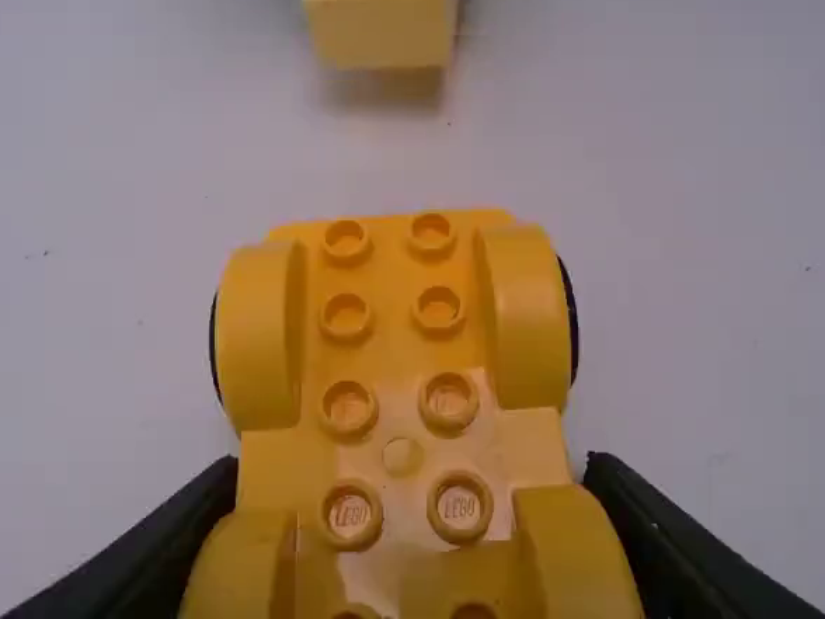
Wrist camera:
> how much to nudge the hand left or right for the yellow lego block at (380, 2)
left 0.8 cm
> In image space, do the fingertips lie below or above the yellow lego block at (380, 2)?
below
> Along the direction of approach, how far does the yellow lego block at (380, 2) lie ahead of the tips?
approx. 6.6 cm
